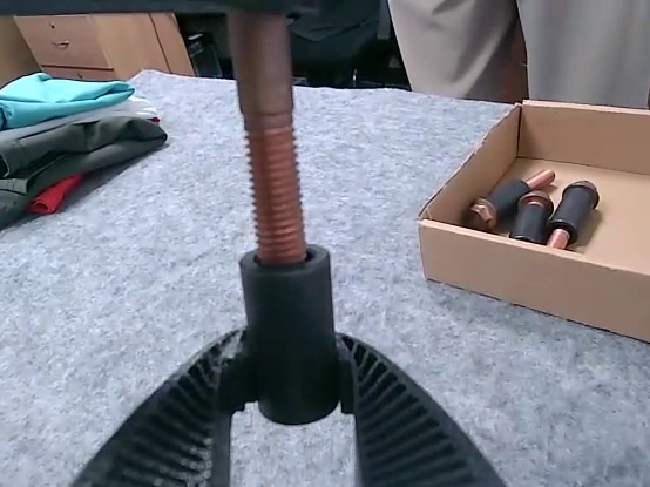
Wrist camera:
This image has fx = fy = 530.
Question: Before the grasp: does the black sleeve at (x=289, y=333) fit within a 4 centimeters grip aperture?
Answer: yes

